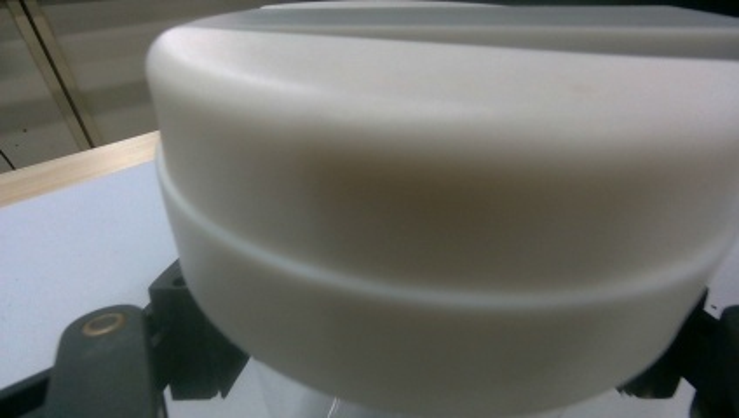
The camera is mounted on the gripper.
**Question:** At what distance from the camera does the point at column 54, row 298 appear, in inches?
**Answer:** It's roughly 6 inches from the lens.

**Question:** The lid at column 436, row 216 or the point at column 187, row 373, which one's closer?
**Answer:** That would be the lid at column 436, row 216.

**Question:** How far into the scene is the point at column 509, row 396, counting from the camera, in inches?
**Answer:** 2 inches.

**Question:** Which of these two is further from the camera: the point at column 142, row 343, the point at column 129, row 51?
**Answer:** That would be the point at column 129, row 51.

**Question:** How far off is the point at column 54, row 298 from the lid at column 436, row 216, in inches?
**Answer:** It's about 7 inches.

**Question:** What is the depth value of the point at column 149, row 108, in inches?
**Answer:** Roughly 50 inches from the viewpoint.

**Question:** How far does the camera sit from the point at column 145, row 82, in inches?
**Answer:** I'd estimate 48 inches.

